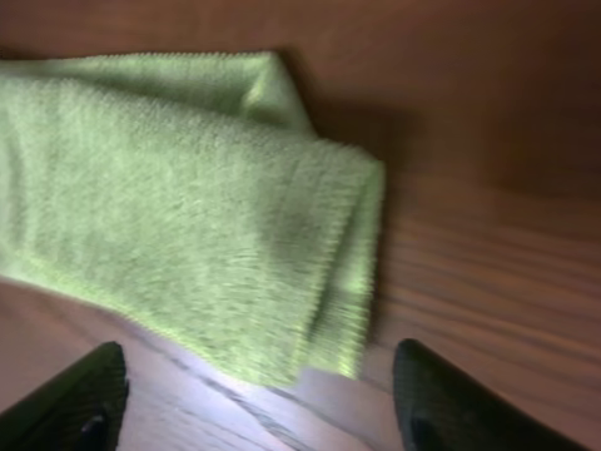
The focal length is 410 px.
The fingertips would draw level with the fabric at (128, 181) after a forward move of 0.08 metres.
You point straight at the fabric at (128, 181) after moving 0.05 metres to the left and 0.02 metres up.
